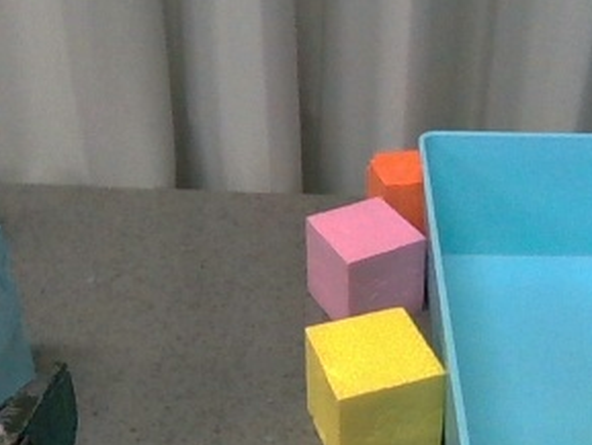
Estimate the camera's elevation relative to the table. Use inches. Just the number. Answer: 13.8
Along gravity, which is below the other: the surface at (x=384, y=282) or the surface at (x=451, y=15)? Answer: surface at (x=384, y=282)
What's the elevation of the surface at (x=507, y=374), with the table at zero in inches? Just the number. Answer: 0.0
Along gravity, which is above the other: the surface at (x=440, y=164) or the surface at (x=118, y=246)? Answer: surface at (x=440, y=164)
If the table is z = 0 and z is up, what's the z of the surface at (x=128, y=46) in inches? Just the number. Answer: 5.0
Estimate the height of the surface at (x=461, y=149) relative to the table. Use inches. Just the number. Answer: 3.5
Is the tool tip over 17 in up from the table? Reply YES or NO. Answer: NO
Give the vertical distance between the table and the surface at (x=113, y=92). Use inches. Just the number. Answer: 3.5
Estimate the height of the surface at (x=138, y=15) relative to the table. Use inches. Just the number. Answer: 6.0
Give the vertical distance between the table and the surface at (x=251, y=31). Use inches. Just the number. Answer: 5.5
